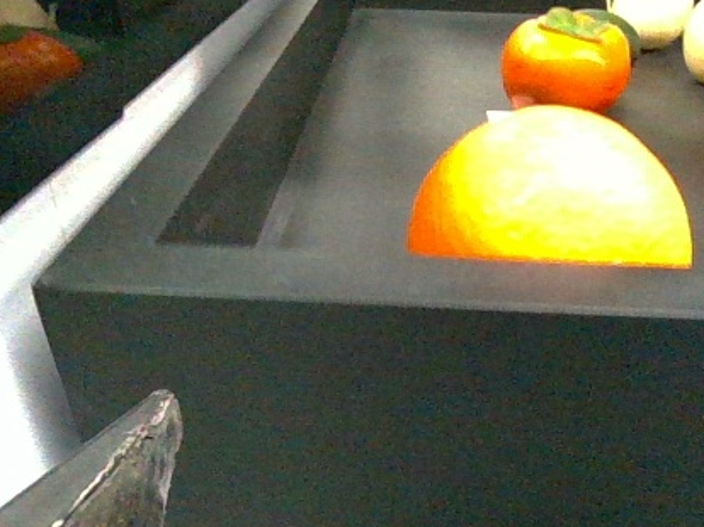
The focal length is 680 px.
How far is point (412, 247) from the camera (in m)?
0.22
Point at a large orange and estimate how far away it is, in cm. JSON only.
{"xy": [550, 189], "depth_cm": 19.6}
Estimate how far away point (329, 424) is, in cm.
17.6
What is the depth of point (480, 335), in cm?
16.3
